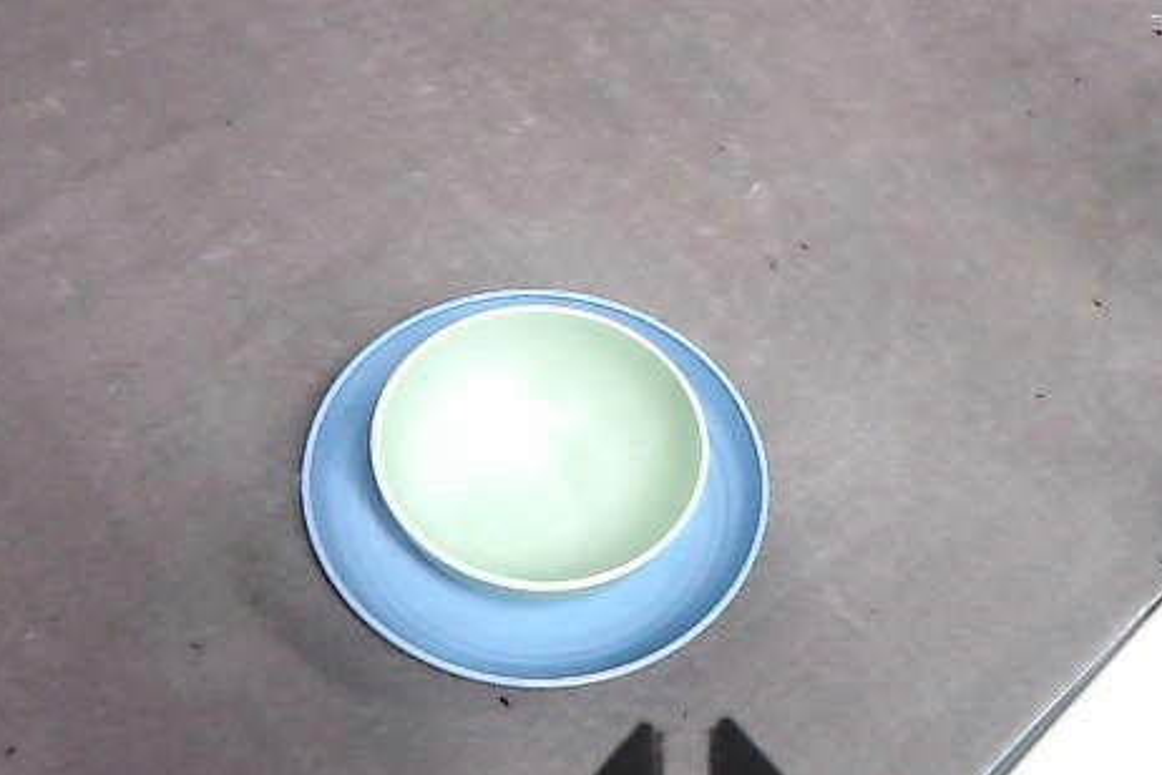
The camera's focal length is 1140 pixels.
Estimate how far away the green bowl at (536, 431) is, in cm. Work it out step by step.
Physical span ≈ 14.7 cm
Edge pixels: (370, 447), (708, 447)
Apparent span = 708 - 370 = 338 px
Depth = focal length · physical span / apparent span = 1140 · 14.7 / 338 = 49.6 cm
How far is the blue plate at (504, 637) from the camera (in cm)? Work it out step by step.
Physical span ≈ 20.4 cm
Edge pixels: (303, 489), (768, 489)
Apparent span = 768 - 303 = 465 px
Depth = focal length · physical span / apparent span = 1140 · 20.4 / 465 = 50.0 cm
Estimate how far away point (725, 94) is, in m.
0.675
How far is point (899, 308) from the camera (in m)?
0.608
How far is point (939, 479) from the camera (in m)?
0.555
